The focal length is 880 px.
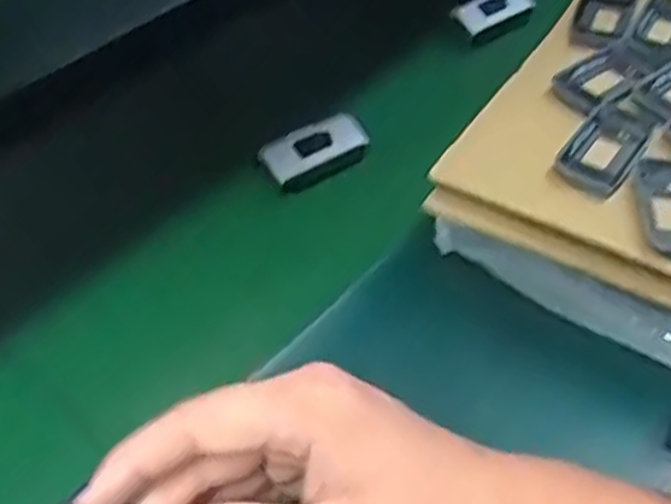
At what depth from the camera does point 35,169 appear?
1.080 metres

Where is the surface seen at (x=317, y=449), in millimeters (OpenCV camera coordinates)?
(-6, 68, 306)

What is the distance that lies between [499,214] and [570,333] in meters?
0.083

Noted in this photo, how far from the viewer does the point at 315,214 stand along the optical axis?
1.917 feet

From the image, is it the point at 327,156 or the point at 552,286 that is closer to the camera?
the point at 552,286

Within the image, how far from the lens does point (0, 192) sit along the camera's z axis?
1.058m

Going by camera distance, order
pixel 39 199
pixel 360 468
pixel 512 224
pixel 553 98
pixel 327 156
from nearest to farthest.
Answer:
pixel 360 468
pixel 512 224
pixel 553 98
pixel 327 156
pixel 39 199

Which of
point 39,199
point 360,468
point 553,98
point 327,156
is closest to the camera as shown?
point 360,468

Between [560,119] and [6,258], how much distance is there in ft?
2.493

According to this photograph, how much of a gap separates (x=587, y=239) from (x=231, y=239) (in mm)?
237

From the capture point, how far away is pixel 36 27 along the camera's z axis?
0.994m

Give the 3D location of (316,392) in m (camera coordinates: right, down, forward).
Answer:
(-0.007, 0.049, 0.306)

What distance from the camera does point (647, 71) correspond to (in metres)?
0.552

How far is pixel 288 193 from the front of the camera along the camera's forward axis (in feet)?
1.953

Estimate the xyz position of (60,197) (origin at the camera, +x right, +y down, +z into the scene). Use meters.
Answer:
(-0.342, -0.068, 1.102)

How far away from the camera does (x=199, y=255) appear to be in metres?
0.588

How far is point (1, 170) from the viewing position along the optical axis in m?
1.056

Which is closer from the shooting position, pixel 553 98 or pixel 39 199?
pixel 553 98

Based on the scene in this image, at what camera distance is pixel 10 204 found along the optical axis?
42.08 inches

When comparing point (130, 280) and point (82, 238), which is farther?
point (82, 238)

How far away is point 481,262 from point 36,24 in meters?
0.684

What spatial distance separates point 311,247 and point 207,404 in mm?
243

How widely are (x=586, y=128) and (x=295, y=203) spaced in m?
0.195
